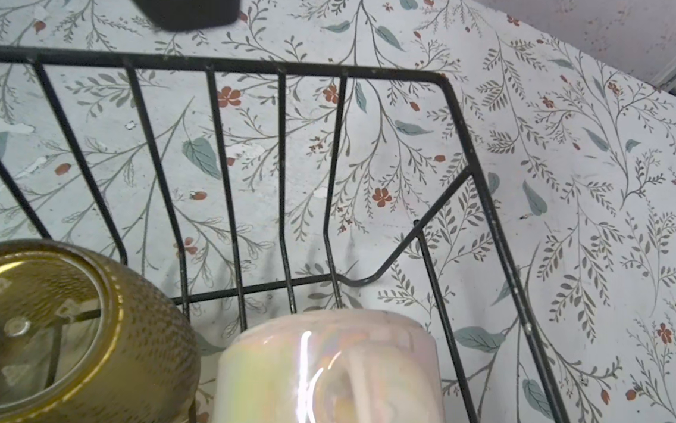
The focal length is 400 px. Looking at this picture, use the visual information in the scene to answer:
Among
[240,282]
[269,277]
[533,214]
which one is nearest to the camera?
[240,282]

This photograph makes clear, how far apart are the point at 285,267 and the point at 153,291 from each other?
9.3 cm

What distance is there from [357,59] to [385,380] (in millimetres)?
304

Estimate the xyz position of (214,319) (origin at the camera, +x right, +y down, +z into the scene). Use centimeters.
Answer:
(-6.6, 5.7, 23.6)

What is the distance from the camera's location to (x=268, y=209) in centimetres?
27.1

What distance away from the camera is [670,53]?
456mm

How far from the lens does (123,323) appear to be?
13.4cm

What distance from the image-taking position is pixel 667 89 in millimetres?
466

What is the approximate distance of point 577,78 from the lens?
397mm

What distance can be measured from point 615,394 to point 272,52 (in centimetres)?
35.0

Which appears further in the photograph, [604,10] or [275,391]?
[604,10]

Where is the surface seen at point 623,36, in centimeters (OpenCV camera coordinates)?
(36.5, -21.0, 46.2)

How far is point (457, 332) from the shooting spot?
0.250 meters

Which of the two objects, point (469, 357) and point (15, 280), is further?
point (469, 357)

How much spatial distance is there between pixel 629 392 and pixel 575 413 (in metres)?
0.053

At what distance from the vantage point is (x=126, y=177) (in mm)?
266

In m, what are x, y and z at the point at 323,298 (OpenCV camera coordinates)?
(-0.007, 0.050, 0.249)

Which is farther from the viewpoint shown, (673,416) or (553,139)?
(553,139)

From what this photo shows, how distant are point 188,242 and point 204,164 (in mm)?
51

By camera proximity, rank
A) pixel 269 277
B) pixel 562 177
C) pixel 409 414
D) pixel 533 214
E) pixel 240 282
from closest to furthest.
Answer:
pixel 409 414 → pixel 240 282 → pixel 269 277 → pixel 533 214 → pixel 562 177

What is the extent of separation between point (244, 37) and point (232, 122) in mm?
78

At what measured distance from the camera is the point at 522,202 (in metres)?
0.308

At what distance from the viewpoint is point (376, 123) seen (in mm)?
319
